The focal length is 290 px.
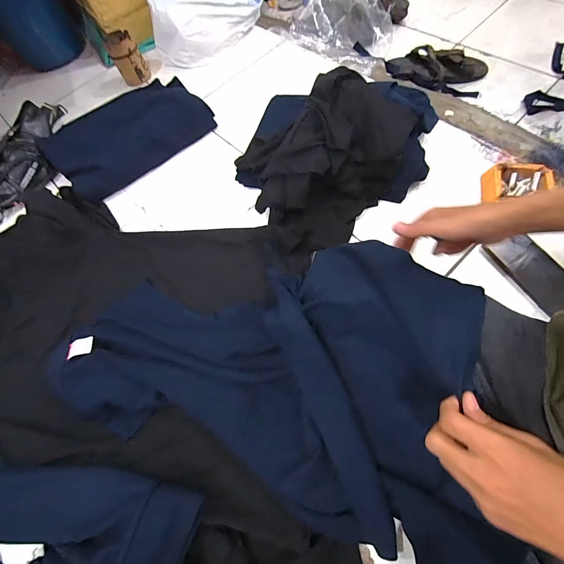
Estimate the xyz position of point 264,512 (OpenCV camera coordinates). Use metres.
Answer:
(-0.026, 0.331, 0.418)

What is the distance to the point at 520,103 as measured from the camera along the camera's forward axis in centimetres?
77.0

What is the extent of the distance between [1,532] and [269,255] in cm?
60.3

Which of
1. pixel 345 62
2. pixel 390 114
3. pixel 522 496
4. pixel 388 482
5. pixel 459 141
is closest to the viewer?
pixel 522 496

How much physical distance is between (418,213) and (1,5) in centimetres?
139.7

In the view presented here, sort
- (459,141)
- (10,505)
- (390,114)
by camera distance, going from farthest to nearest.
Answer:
1. (459,141)
2. (390,114)
3. (10,505)

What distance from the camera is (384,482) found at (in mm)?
393

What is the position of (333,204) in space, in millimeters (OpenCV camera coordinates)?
(101, -154, 578)

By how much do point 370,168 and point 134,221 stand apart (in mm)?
565

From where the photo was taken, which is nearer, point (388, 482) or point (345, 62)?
point (388, 482)

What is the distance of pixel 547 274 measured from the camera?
2.088 ft

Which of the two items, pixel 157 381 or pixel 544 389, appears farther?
pixel 157 381

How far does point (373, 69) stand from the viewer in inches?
31.46

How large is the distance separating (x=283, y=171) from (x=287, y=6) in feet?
3.58

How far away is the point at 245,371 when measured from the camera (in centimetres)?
47.6

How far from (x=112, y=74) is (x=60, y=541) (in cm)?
122.1

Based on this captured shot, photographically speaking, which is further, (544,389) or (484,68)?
(484,68)

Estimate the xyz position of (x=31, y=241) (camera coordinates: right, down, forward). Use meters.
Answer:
(-0.554, -0.090, 0.645)

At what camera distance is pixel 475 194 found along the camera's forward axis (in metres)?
0.60

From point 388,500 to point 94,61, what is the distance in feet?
5.08

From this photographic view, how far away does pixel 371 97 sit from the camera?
1.904 ft

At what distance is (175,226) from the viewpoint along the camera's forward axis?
0.71m

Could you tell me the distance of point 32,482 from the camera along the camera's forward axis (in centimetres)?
45.2
